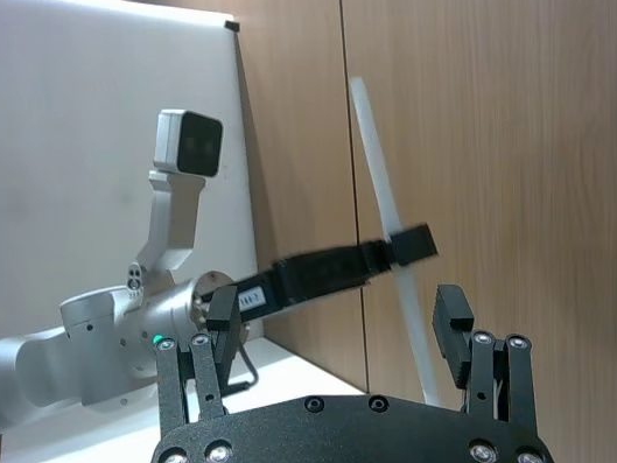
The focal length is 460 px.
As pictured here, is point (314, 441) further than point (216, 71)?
No

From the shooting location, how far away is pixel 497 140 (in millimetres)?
463

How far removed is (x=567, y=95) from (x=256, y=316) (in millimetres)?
334

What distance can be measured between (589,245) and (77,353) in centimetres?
43.4

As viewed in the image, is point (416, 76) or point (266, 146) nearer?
point (416, 76)

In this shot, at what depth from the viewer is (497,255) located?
1.590ft

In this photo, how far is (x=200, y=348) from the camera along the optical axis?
0.15 metres

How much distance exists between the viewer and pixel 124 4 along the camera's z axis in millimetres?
787

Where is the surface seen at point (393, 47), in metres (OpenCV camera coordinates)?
(0.103, -0.224, 0.558)

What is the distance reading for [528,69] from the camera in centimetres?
42.4

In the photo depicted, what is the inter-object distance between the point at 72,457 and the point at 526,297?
621 mm

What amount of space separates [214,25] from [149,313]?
2.389 feet

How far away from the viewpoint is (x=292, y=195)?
2.663ft

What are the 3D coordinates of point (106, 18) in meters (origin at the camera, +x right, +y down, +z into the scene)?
(-0.337, -0.356, 0.764)

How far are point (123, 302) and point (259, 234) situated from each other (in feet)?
2.03

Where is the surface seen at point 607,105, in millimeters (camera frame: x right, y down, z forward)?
(245, -103, 375)

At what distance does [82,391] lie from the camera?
335mm

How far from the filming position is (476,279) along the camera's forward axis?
1.683 feet

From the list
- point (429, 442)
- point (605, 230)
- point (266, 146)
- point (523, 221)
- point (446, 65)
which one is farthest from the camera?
point (266, 146)

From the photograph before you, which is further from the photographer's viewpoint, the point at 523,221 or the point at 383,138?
the point at 383,138

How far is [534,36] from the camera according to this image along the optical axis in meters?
0.41

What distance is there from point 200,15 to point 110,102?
0.24m

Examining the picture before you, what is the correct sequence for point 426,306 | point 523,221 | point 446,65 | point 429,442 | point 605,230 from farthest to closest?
point 426,306
point 446,65
point 523,221
point 605,230
point 429,442
